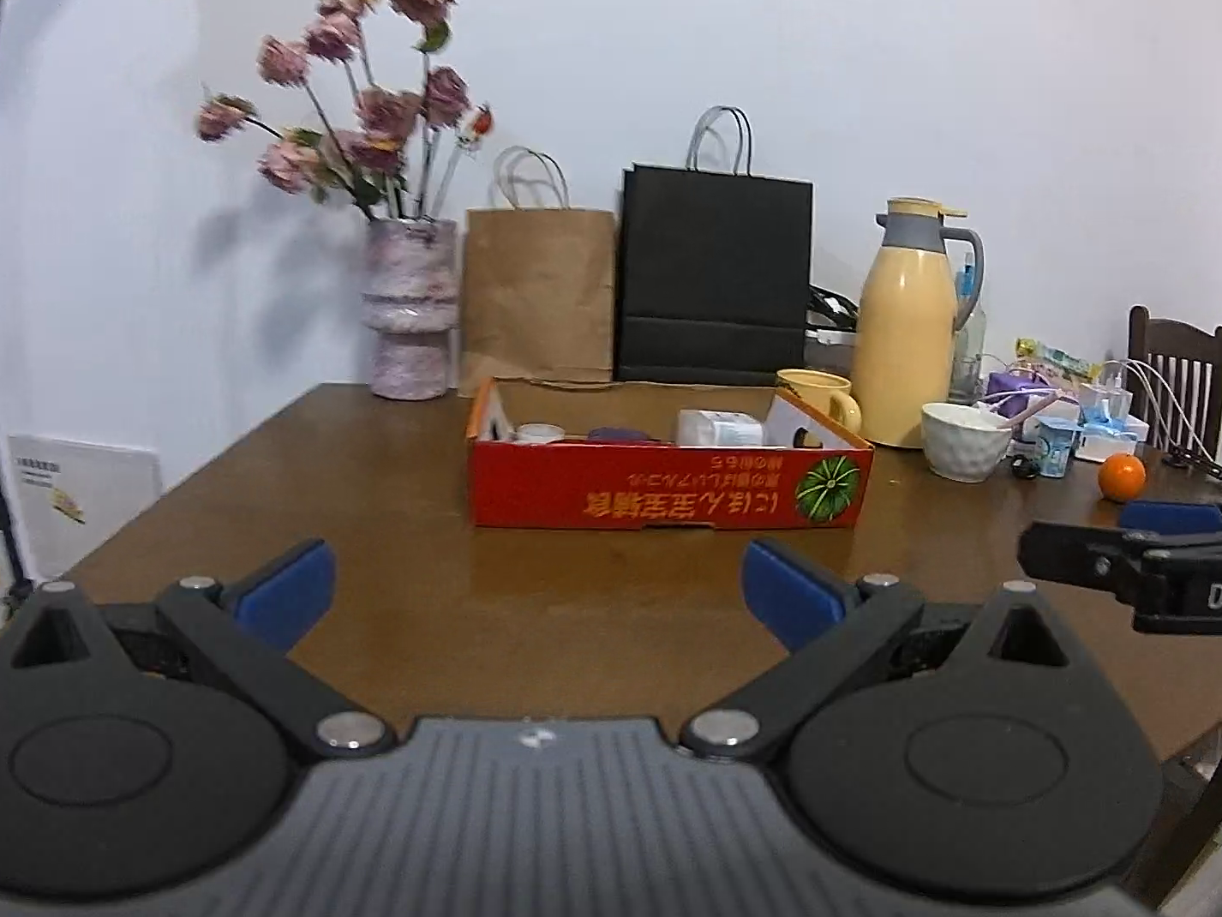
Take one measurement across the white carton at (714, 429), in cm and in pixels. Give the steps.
True size ~ 9.1 cm
Edge pixels: (677, 428), (764, 431)
Apparent size = sqrt((764 - 677)**2 + (431 - 428)**2) = 87 px
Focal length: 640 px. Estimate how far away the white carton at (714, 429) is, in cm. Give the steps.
Distance from the camera = focal length * true size / apparent size = 640 * 9.1 / 87 = 66.9 cm
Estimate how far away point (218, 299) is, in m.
0.93
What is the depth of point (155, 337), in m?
0.94
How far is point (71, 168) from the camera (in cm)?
87.6
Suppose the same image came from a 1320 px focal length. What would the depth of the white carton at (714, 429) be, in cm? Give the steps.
Distance from the camera = focal length * true size / apparent size = 1320 * 9.1 / 87 = 138.1 cm
